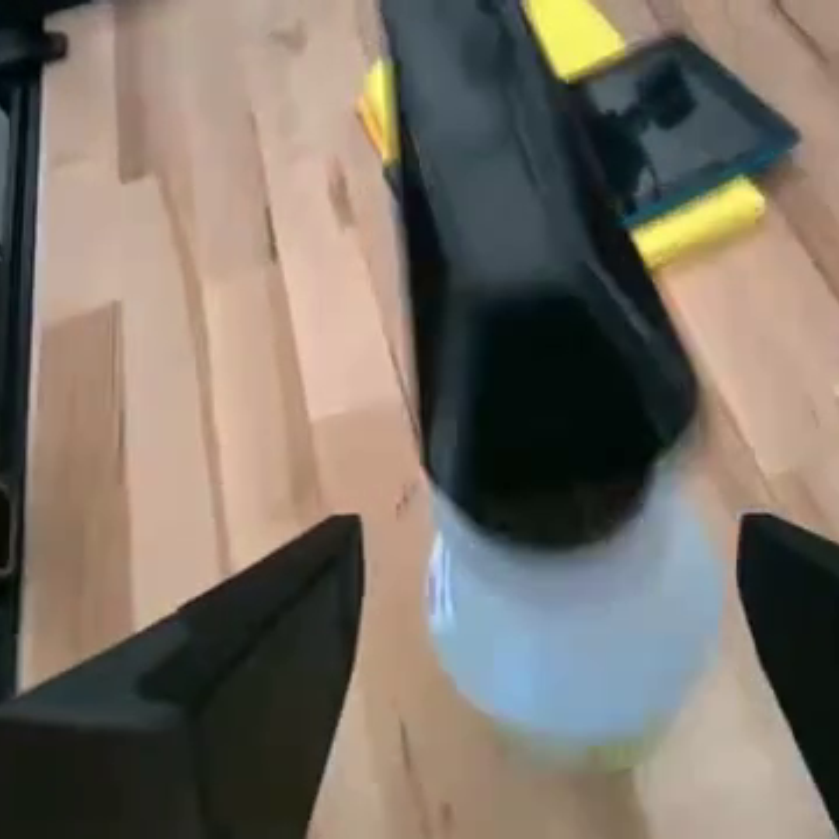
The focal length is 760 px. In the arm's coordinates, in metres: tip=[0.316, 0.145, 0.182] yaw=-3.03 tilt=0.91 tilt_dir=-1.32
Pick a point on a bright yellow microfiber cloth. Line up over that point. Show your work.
Bright yellow microfiber cloth: at (579, 36)
Spot straight below the gripper: (614, 743)
Offset right in the image ~ 0.011 m (as if seen from straight overhead; perspective puts the point's pixel left of the landing spot)
Offset up in the image ~ 0.373 m
Image right, in the arm's axes = (cos(yaw), sin(yaw)) = (cos(-3.03), sin(-3.03)) = (-0.994, -0.111)
Image up, in the arm's axes = (-sin(yaw), cos(yaw)) = (0.111, -0.994)
Move = offset right * image right + offset up * image up = 0.011 * (-0.994, -0.111) + 0.373 * (0.111, -0.994) = (0.030, -0.372) m
New position = tip + move = (0.316, 0.145) + (0.030, -0.372) = (0.346, -0.227) m
Distance to move = sqrt(0.030**2 + (-0.372)**2) = 0.373 m
Lined up before moving (within 0.02 m)? 0.373 >= 0.02, so no
